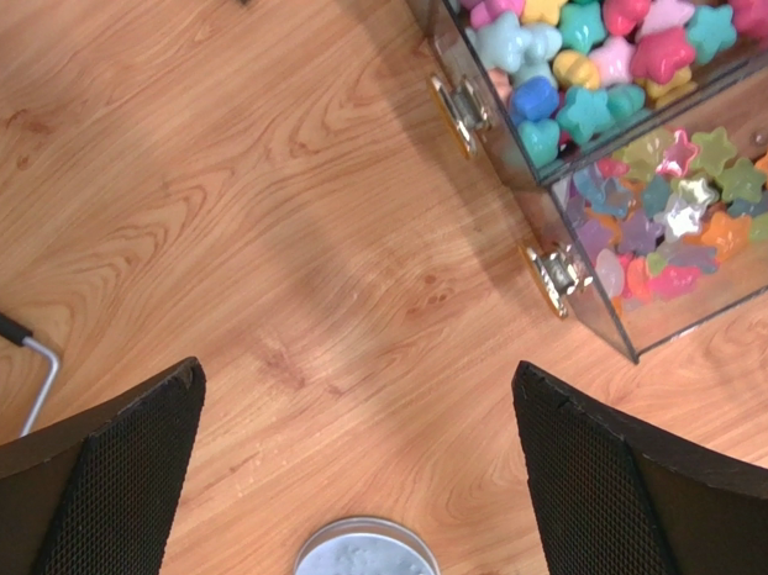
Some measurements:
Q: For this frame, decide whether the end effector is aligned with the metal latch @ (463, 111) to within 3 cm.
a) Yes
b) No
A: b) No
Q: Robot self-check: advance 18 cm in gripper direction; still short of the metal latch @ (463, 111)?
a) Yes
b) No
A: b) No
Q: I need to know whether the box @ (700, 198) is less than 30 cm from the hand's fingertips.
a) Yes
b) No
A: a) Yes
